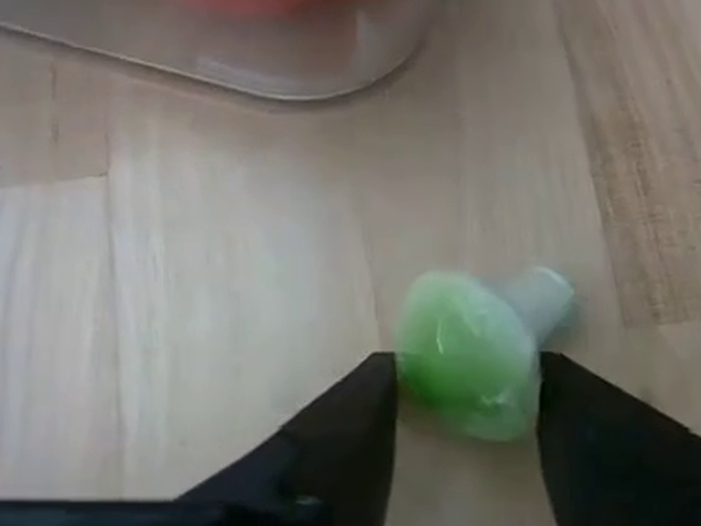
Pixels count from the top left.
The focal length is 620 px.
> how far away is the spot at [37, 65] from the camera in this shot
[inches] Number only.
5.0
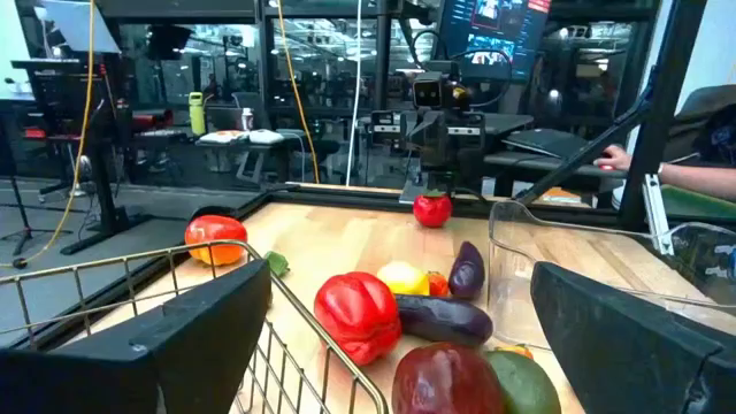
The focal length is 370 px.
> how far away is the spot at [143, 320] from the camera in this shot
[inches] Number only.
2.6
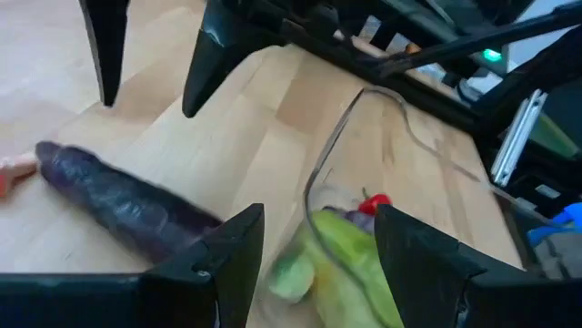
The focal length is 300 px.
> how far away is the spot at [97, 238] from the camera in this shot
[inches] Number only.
7.2
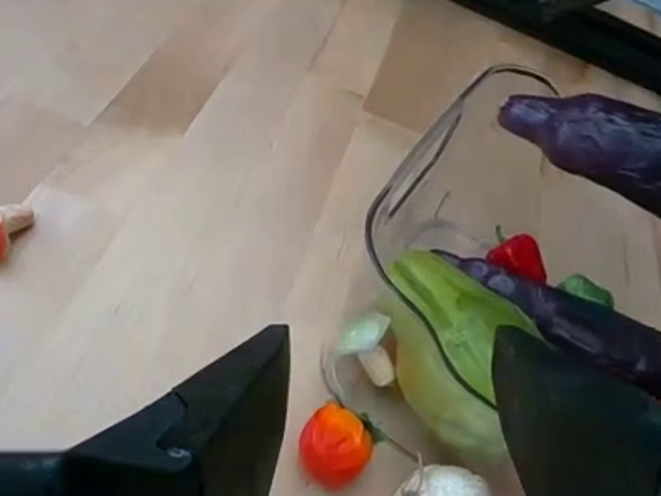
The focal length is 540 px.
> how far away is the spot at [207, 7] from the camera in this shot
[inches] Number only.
15.8
